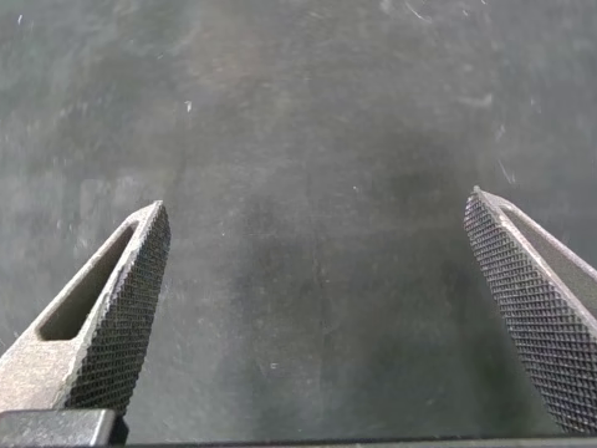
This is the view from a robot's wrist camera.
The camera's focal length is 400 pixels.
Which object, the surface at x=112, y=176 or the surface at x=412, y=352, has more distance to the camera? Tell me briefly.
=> The surface at x=112, y=176, I'd say.
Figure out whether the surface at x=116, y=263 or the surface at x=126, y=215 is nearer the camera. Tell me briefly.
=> The surface at x=116, y=263 is nearer.
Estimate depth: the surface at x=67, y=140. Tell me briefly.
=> 0.216 m or so.
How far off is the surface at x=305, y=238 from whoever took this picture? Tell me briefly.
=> 0.198 m or so.
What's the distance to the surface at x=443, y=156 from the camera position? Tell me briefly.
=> Close to 0.214 m.
